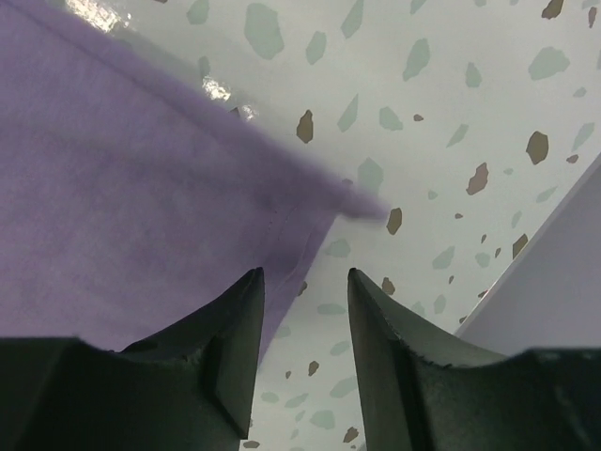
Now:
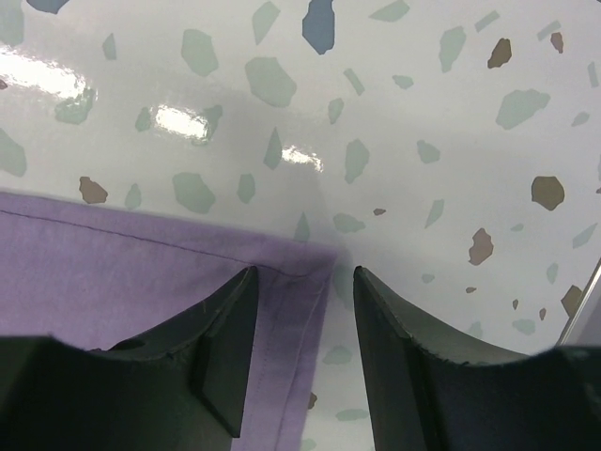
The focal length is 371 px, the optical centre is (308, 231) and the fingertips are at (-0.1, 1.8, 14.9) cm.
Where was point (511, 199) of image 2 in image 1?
[513, 145]
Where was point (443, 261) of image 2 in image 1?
[448, 183]
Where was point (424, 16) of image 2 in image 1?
out of view
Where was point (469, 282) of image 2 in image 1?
[459, 208]
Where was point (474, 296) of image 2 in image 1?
[459, 222]
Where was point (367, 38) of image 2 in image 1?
out of view
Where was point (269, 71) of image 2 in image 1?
out of view
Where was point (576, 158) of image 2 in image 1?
[565, 125]
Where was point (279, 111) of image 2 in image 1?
out of view
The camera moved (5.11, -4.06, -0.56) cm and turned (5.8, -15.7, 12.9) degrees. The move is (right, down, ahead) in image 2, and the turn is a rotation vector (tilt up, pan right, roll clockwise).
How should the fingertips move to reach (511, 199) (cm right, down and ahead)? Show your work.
In image 1: (513, 145)
Lens distortion: small
With the camera's turn undone = (513, 145) rotated by (-5.8, 15.7, -12.9) degrees = (637, 106)
Parallax in x = 637 - 511 = 126 px
Pixels from centre = 637 - 308 = 329 px
Depth = (focal length × move right - pixels from centre × move ahead) / parallax = (371 × 5.11 - 329 × (-0.56)) / 126 = (1895.81 - (-184.24)) / 126 = 2080.05 / 126 = 16.5 cm
Right of the camera = (x - centre x) × depth / focal length = (511 - 308) × 16.5 / 371 = 9.0 cm
Down from the camera = (y - centre y) × depth / focal length = (199 - 231) × 16.5 / 371 = -1.4 cm
From the fingertips = (right, down, depth) - fingertips = (9.0, -1.4, 16.5) - (-0.1, 1.8, 14.9) = (9.1, -3.2, 1.6) cm
Is that point where the fingertips would close? no
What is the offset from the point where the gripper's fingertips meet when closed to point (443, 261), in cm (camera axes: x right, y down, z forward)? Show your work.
In image 1: (448, 183)
Lens distortion: small
With the camera's turn undone = (448, 183) rotated by (-5.8, 15.7, -12.9) degrees = (564, 170)
Parallax in x = 564 - 443 = 121 px
Pixels from centre = 564 - 308 = 256 px
Depth = (focal length × move right - pixels from centre × move ahead) / parallax = (371 × 5.11 - 256 × (-0.56)) / 121 = (1895.81 - (-143.36)) / 121 = 2039.17 / 121 = 16.9 cm
Right of the camera = (x - centre x) × depth / focal length = (443 - 308) × 16.9 / 371 = 6.1 cm
Down from the camera = (y - centre y) × depth / focal length = (261 - 231) × 16.9 / 371 = 1.4 cm
From the fingertips = (right, down, depth) - fingertips = (6.1, 1.4, 16.9) - (-0.1, 1.8, 14.9) = (6.2, -0.4, 2.0) cm
Is that point where the fingertips would close? no
